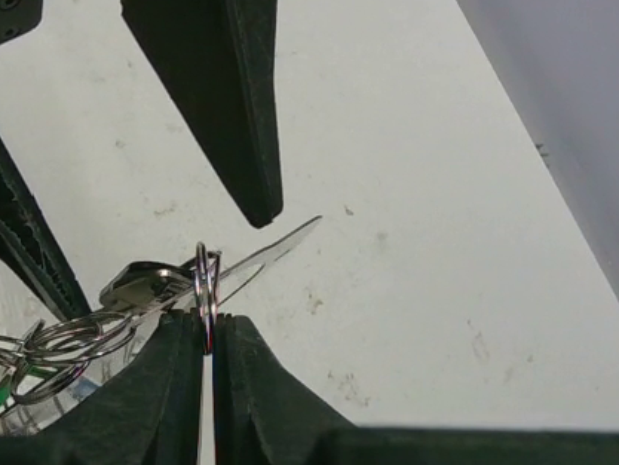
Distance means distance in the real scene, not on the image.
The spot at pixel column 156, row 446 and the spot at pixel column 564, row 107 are 762 mm apart.
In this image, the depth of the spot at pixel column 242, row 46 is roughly 144 mm.
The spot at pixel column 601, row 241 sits 729 mm from the camera.
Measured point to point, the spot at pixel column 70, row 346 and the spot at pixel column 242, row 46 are 77 mm apart.
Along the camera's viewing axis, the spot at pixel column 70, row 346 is 138 mm out.
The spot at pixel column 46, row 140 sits 437 mm from the camera.
